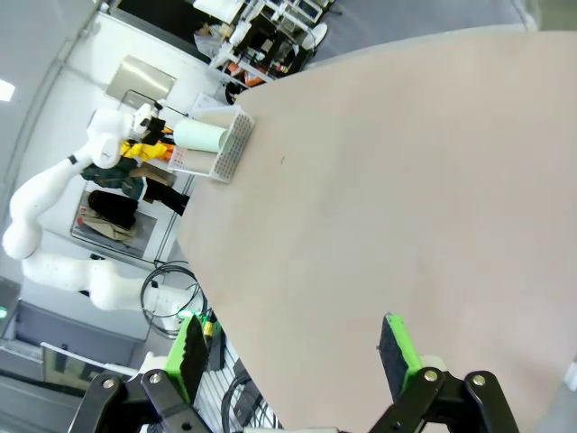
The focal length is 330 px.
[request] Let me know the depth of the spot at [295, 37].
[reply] That's 314.1 centimeters.
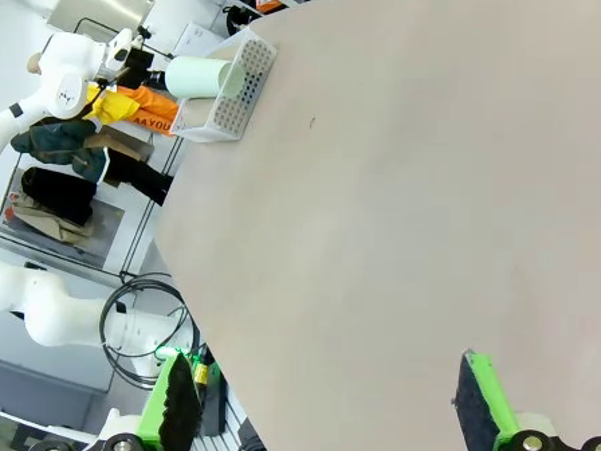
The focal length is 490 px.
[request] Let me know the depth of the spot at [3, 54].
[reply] That's 348.5 centimeters.
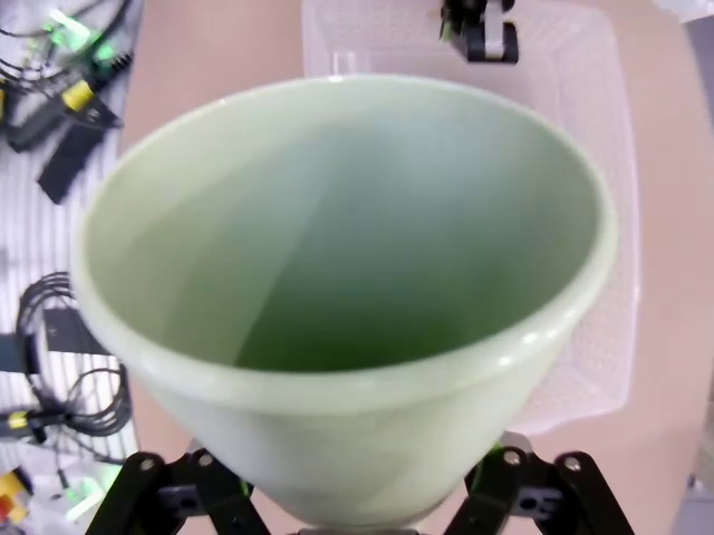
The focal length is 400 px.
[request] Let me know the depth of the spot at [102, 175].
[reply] That's 44.6 centimeters.
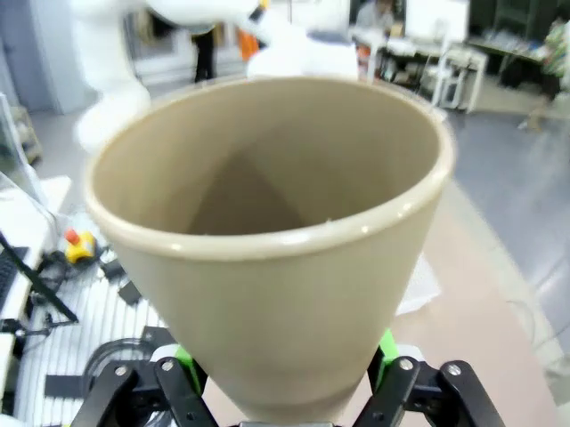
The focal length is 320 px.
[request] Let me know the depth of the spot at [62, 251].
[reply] That's 78.4 centimeters.
